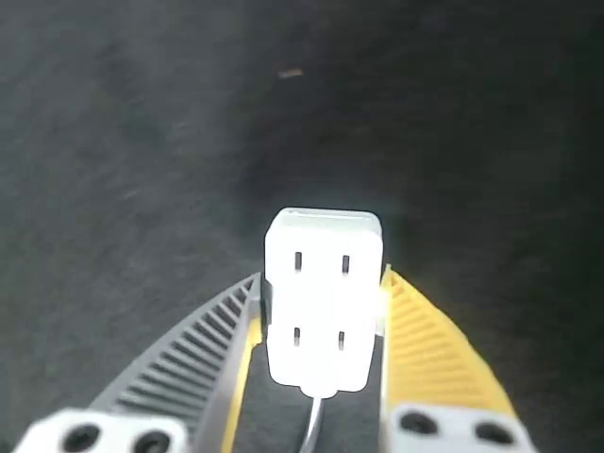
depth of the spot at pixel (352, 252)
Answer in a sentence.
Its depth is about 11.2 centimetres.
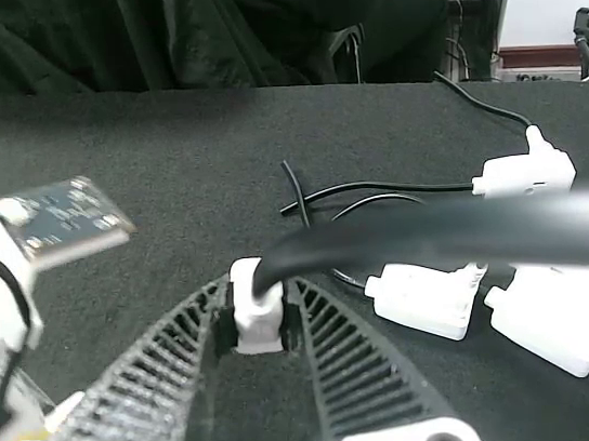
depth of the plug at (252, 312)
Answer in a sentence.
Its depth is about 11.5 centimetres.
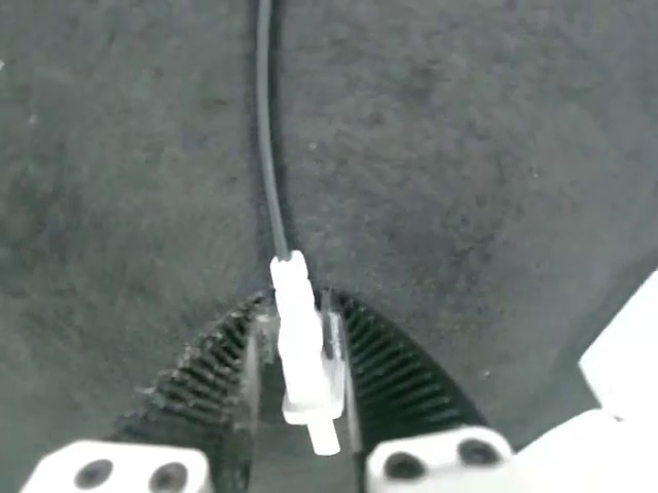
depth of the spot at pixel (38, 90)
Answer in a sentence.
Its depth is about 9.7 centimetres.
